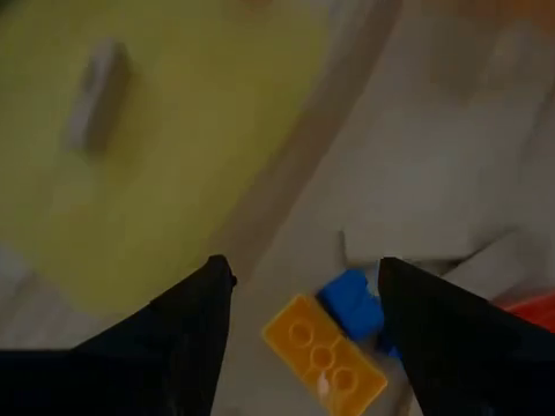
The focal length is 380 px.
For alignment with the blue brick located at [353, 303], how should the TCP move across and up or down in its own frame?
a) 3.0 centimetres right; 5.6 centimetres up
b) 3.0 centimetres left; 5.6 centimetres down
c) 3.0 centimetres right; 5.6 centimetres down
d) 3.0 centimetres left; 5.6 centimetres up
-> c)
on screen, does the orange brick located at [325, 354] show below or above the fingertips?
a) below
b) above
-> a)
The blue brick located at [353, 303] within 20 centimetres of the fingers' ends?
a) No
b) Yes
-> b)
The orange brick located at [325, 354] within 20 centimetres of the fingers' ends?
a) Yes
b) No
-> a)
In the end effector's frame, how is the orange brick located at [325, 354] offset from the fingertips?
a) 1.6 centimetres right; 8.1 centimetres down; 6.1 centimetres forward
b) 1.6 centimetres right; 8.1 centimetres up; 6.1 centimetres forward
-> a)
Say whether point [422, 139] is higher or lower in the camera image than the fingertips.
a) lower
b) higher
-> b)
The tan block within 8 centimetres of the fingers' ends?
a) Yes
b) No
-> b)
